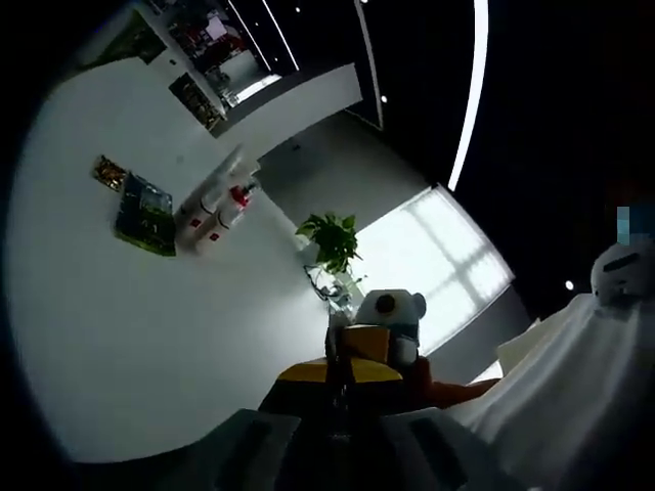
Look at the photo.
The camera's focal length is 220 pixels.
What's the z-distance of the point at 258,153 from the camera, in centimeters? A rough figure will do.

260 cm

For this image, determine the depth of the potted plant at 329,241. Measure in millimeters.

1192 mm

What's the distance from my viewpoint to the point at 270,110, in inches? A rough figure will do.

84 in

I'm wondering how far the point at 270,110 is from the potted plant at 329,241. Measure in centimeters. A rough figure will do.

212 cm

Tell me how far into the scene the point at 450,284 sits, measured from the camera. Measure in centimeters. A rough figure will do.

235 cm

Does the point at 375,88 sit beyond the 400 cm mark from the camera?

no

